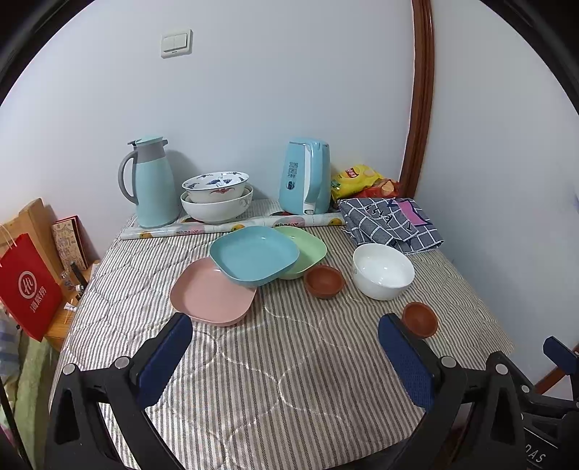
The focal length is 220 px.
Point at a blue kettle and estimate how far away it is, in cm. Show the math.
Pixel: (304, 188)
Edges: (281, 176), (330, 176)
Span in the image = 330 - 281 = 49 px
Actual span: about 13.1 cm
Distance from the camera = focal length * actual span / span in the image = 220 * 13.1 / 49 = 58.8 cm
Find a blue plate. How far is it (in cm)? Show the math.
Pixel: (254, 255)
Edges: (221, 270), (289, 238)
Span in the image = sqrt((289 - 221)^2 + (270 - 238)^2) = 75 px
Actual span: about 13.7 cm
Distance from the camera = focal length * actual span / span in the image = 220 * 13.7 / 75 = 40.2 cm
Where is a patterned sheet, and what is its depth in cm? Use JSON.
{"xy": [298, 385], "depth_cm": 25.4}
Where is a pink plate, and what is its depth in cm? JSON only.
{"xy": [202, 293], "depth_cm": 36.8}
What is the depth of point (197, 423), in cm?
19.7
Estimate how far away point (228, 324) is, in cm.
31.1
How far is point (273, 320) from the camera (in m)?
0.338
